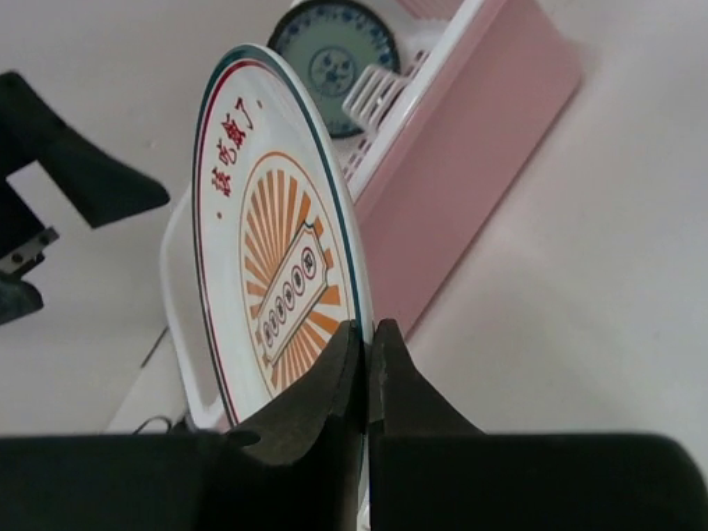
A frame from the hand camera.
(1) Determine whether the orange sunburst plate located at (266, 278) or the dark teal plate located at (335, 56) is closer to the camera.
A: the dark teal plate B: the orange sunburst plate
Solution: B
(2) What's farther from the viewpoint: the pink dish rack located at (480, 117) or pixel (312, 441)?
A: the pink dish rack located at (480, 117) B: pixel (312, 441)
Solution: A
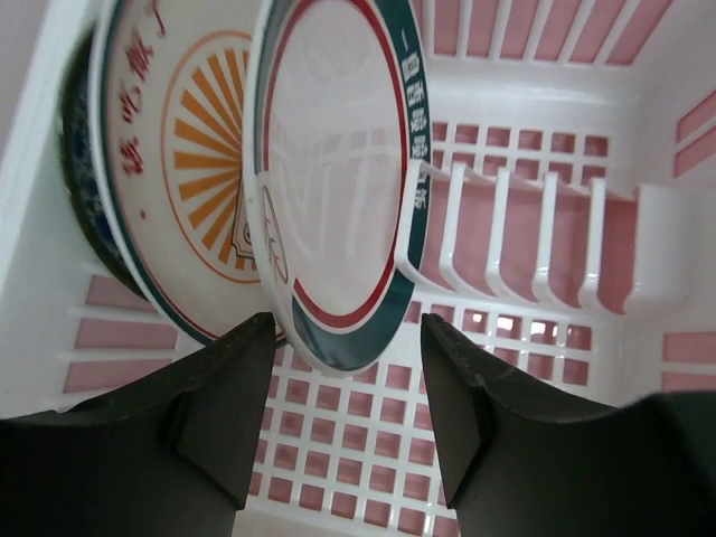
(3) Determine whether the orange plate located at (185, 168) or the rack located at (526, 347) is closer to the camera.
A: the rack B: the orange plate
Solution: B
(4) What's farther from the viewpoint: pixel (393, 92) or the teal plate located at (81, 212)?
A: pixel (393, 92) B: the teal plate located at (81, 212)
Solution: A
